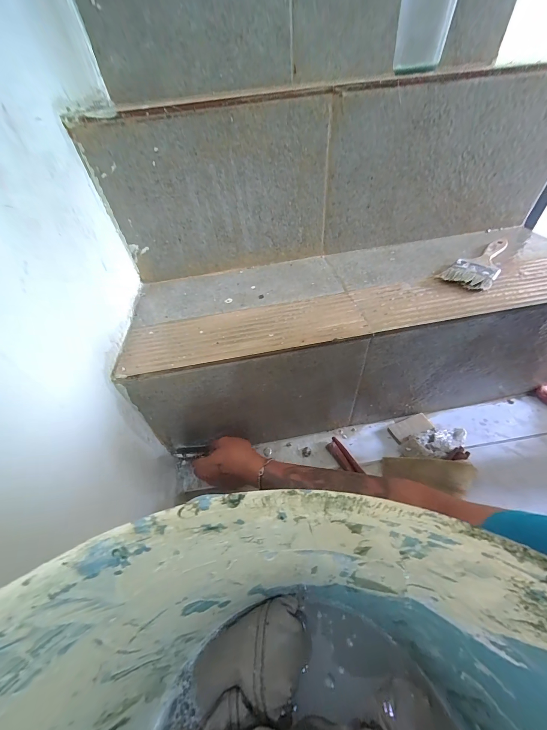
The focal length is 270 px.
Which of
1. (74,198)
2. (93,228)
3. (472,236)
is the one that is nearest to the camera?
(74,198)

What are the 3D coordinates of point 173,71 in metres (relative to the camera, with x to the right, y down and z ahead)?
(-0.162, -0.474, 0.434)

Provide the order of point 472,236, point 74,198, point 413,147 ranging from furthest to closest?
point 472,236
point 413,147
point 74,198

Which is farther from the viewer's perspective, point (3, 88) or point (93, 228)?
point (93, 228)

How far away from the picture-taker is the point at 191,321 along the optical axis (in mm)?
395

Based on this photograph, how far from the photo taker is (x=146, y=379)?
0.336 metres

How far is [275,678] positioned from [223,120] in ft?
1.886

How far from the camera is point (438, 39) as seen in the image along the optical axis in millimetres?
348

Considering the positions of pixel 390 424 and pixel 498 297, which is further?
pixel 390 424

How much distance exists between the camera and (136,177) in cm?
37.1

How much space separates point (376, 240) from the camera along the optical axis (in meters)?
0.487

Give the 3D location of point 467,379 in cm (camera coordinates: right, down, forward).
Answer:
(33.6, 2.6, 46.5)

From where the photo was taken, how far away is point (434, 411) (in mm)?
529

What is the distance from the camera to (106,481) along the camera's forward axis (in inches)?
12.71

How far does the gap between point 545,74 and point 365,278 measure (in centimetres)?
33.8

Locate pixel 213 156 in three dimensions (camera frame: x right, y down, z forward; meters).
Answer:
(-0.080, -0.280, 0.361)

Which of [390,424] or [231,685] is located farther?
[390,424]

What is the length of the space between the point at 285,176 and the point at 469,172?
11.87 inches

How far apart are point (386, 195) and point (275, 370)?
34.3cm

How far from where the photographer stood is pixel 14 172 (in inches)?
9.46

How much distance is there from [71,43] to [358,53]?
1.475 ft

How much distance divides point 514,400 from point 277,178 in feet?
1.962

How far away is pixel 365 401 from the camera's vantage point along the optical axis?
1.522ft
